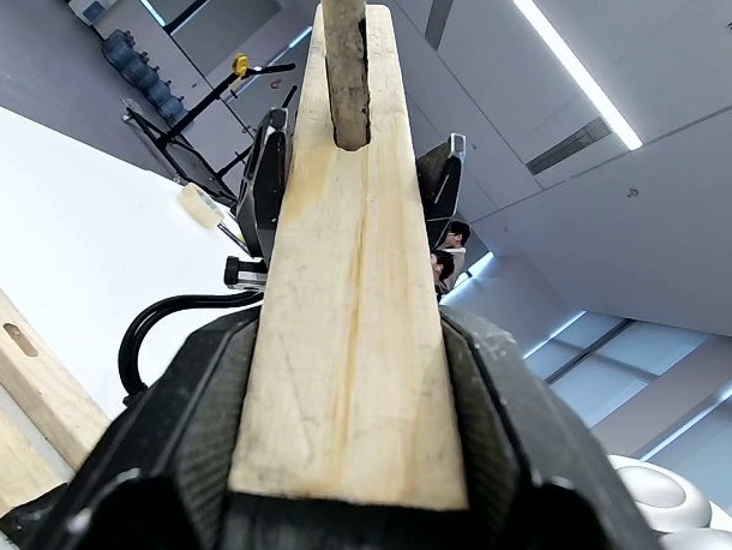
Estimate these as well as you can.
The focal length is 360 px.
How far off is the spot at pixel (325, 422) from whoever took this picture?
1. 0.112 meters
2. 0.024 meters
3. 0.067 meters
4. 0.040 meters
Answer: 3. 0.067 meters
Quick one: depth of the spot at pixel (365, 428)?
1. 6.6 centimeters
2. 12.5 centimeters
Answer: 1. 6.6 centimeters
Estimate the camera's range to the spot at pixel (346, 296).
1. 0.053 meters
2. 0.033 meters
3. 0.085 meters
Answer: 3. 0.085 meters
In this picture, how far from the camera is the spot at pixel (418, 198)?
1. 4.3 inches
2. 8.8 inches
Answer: 1. 4.3 inches
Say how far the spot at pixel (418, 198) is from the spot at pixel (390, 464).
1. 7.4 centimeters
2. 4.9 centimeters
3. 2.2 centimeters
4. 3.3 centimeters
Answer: 1. 7.4 centimeters
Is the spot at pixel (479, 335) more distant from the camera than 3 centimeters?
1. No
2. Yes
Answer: 2. Yes
